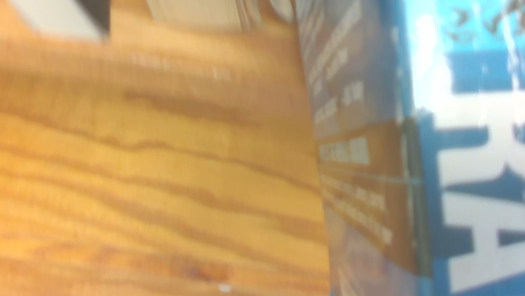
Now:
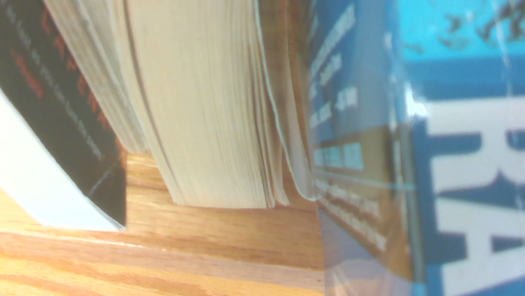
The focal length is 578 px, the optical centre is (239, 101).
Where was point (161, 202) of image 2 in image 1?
[142, 20]
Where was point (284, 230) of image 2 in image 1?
[259, 52]
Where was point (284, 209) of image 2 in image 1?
[260, 34]
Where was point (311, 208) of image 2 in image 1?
[285, 35]
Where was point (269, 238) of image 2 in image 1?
[244, 57]
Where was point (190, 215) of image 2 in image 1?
[171, 34]
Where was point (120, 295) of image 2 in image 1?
[132, 194]
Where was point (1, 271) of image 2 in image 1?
[19, 169]
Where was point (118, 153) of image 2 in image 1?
out of view
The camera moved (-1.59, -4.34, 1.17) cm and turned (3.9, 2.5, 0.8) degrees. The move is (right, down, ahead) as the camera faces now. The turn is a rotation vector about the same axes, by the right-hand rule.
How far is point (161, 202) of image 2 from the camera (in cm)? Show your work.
Same point in image 1: (142, 20)
Lens distortion: small
Without the rotation = (142, 20) rotated by (-3.9, -2.5, -0.8) degrees = (116, 61)
Parallax in y = 61 - 202 = -141 px
Pixels from centre = 61 - 101 = -40 px
Depth = (focal length * move down - pixels from centre * move ahead) / parallax = (578 * (-4.34) - (-40) * 1.17) / (-141) = (-2508.52 - (-46.8)) / (-141) = -2461.72 / (-141) = 17.5 cm
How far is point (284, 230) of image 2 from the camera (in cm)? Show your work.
Same point in image 1: (259, 52)
Lens distortion: small
Without the rotation = (259, 52) rotated by (-3.9, -2.5, -0.8) degrees = (233, 91)
Parallax in y = 91 - 230 = -139 px
Pixels from centre = 91 - 101 = -10 px
Depth = (focal length * move down - pixels from centre * move ahead) / parallax = (578 * (-4.34) - (-10) * 1.17) / (-139) = (-2508.52 - (-11.7)) / (-139) = -2496.82 / (-139) = 18.0 cm
